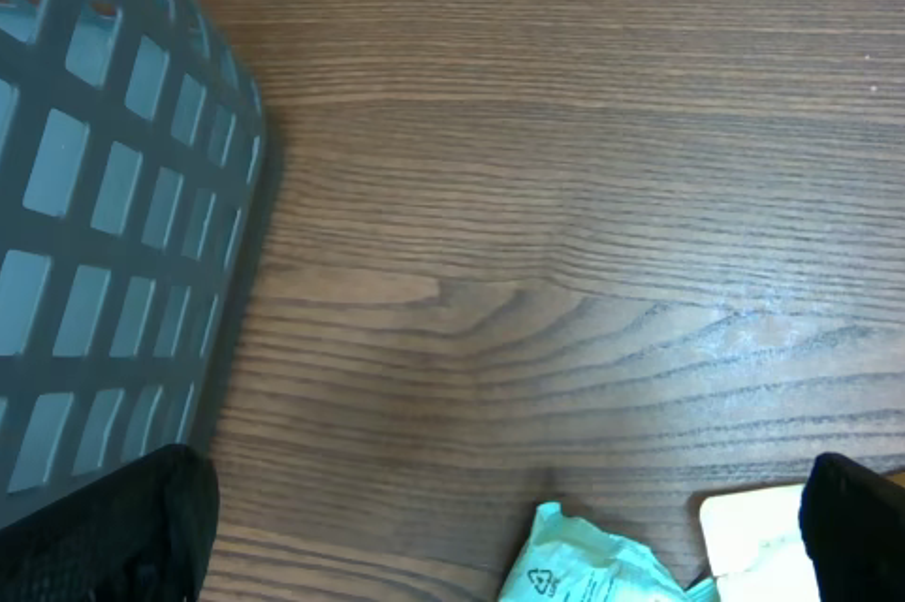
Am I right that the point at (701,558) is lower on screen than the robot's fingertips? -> yes
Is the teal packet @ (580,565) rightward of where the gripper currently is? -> yes
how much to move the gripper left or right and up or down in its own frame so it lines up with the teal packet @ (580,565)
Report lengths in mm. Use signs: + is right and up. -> [30, -134]
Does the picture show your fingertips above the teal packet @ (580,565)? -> yes
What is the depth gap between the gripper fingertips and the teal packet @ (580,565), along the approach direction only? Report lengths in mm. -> 88
